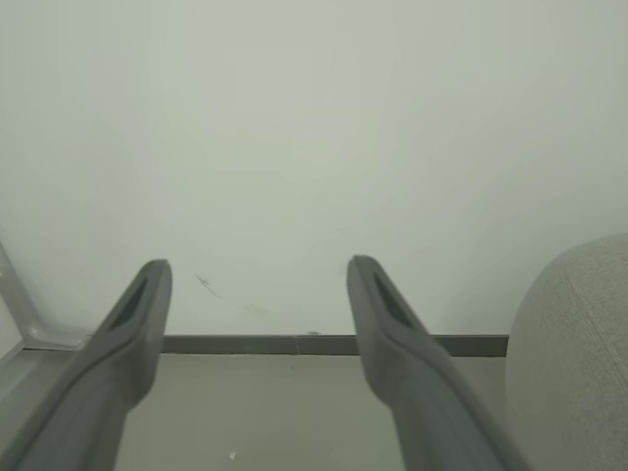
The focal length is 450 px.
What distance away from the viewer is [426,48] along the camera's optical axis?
1.872ft

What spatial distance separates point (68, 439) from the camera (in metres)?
0.062

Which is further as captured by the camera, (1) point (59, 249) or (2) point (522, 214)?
(1) point (59, 249)

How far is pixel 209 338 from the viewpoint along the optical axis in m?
0.853

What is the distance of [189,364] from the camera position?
84.5cm

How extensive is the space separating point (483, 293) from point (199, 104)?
19.85 inches

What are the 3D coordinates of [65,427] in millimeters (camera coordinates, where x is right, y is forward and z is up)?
(-38, 63, -30)

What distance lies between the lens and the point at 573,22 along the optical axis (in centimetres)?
53.9

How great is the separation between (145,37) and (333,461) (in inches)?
25.63

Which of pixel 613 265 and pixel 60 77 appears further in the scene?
pixel 60 77

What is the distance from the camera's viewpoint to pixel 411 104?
1.979 feet

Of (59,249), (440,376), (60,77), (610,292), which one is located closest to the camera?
(440,376)

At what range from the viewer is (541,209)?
0.646 meters

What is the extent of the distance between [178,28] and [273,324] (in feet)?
1.658

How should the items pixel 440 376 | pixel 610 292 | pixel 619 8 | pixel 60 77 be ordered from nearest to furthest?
pixel 440 376 < pixel 610 292 < pixel 619 8 < pixel 60 77

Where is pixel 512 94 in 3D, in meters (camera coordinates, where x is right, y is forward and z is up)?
(0.231, 0.583, 0.166)

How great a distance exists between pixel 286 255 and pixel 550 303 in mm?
396

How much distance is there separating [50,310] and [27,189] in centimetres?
28.3

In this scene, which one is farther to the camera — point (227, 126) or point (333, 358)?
point (333, 358)

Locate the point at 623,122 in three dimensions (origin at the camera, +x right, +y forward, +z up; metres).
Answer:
(0.353, 0.582, 0.129)

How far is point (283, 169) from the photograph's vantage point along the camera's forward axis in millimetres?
670

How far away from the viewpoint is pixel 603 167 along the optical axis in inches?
23.99

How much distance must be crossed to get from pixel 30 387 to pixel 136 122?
0.614 metres
